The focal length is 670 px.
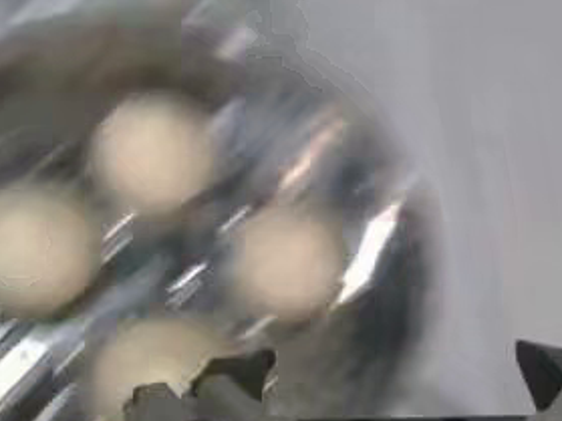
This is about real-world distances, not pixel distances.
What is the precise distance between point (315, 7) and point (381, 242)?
465 mm

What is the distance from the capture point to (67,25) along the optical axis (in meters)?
0.422

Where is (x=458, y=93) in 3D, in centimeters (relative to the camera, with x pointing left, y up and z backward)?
(-21.4, 14.0, -77.6)

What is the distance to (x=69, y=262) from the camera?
38.9cm

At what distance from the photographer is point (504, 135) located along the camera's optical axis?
65.7 centimetres

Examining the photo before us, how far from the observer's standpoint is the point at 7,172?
44.3 centimetres

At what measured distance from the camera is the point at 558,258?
1.760ft

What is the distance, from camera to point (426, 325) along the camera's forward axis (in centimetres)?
36.6

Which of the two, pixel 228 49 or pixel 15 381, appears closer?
pixel 15 381

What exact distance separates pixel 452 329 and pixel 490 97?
0.838 feet

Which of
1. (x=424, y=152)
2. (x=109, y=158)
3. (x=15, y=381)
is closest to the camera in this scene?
(x=15, y=381)

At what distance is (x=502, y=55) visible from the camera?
2.191 feet

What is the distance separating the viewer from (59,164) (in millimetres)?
456

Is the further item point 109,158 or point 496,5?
point 496,5

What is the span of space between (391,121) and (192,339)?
435 millimetres

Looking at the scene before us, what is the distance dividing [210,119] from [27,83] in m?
0.116

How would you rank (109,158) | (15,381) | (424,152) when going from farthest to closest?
(424,152)
(109,158)
(15,381)

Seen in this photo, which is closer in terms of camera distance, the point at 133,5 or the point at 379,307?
the point at 379,307

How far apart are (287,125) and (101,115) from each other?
0.416 feet

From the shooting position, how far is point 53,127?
467 millimetres

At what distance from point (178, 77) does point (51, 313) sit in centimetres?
18.0

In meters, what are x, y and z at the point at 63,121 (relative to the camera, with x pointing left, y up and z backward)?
(0.143, 0.059, -0.470)

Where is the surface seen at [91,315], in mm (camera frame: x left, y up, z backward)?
(108, -61, -406)
